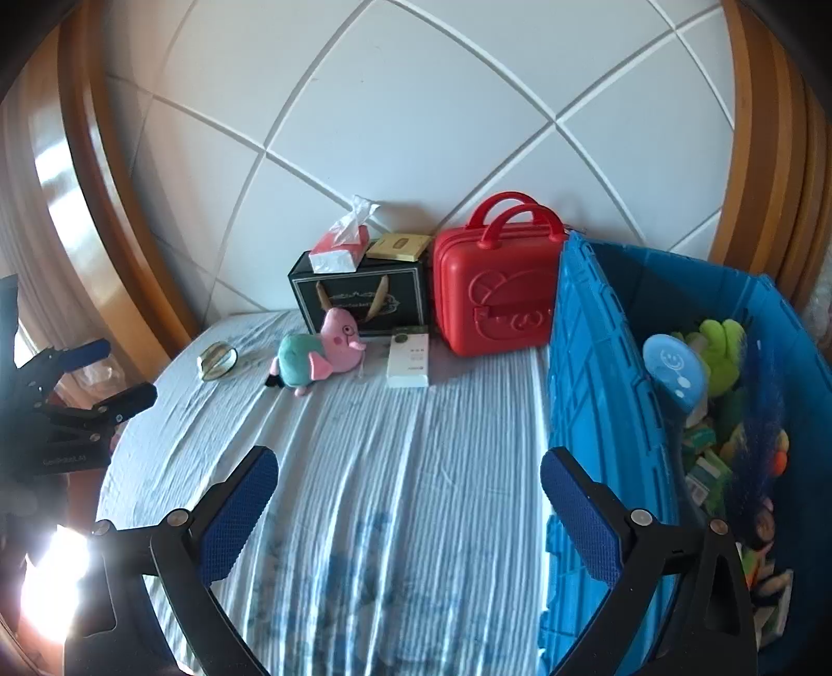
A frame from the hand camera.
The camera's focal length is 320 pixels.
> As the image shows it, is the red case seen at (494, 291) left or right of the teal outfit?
Right
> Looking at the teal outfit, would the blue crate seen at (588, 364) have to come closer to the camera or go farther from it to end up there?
Farther
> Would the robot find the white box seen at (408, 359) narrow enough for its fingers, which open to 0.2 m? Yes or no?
Yes
